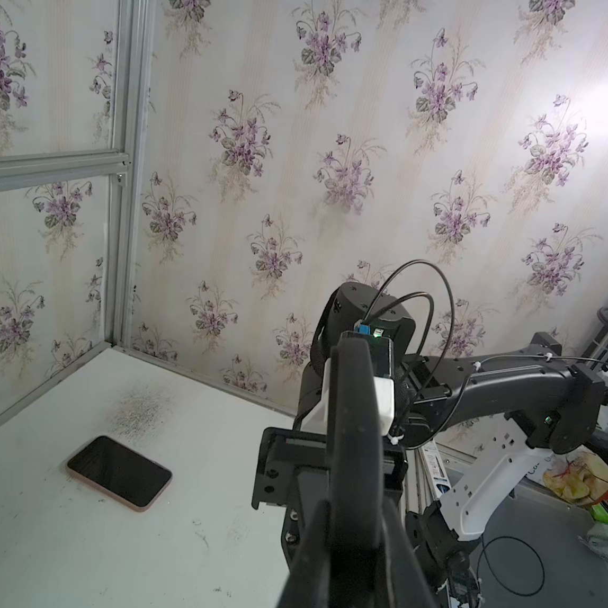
By my estimate, the phone at pixel (106, 464) is 58.7 cm from the camera.
In the real world, the longest dimension of the phone at pixel (106, 464) is about 15.1 cm.
